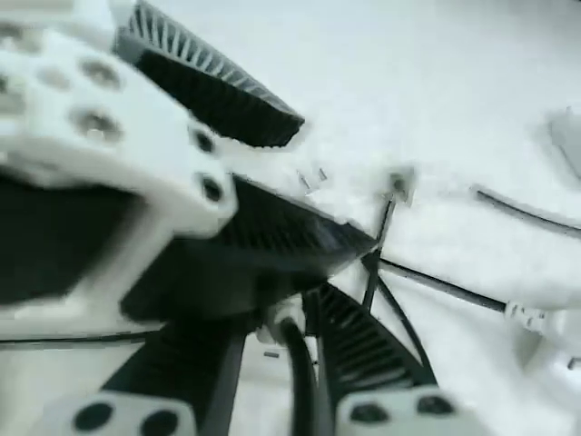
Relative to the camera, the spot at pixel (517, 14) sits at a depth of 32.3 cm.
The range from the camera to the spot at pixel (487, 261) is 22.0 cm.
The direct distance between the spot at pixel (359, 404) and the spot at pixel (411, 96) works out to 24.1 cm.
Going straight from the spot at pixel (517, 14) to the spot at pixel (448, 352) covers 27.8 cm.
